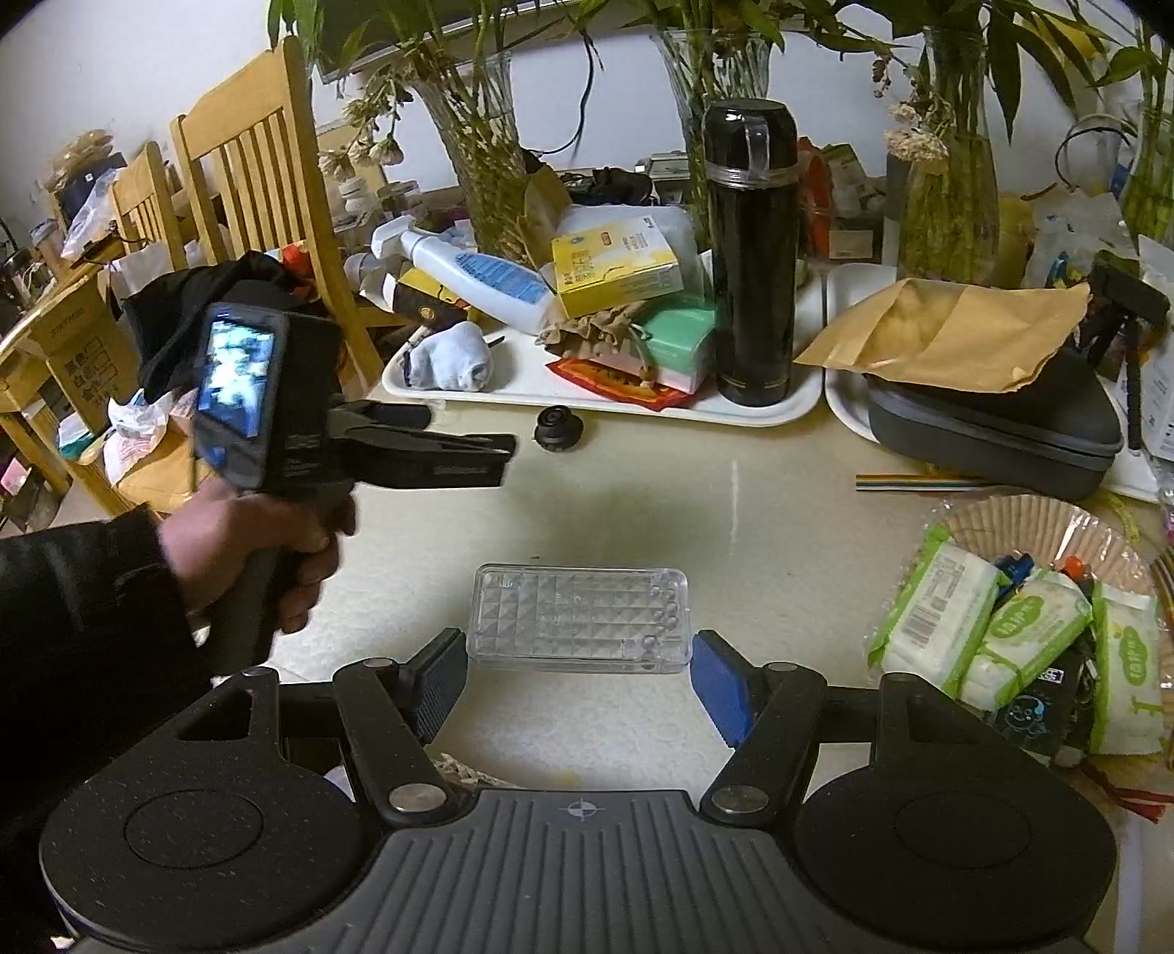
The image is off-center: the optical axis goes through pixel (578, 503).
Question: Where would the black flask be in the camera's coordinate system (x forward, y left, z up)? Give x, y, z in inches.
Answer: (10.2, -4.0, 8.5)

